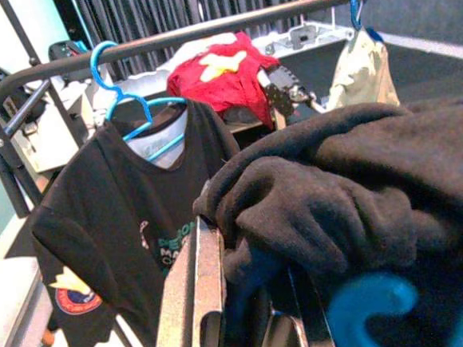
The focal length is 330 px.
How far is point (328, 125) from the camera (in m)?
0.09
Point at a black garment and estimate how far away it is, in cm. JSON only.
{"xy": [355, 187], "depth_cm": 7.2}
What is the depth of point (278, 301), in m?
0.07
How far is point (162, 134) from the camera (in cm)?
49.3
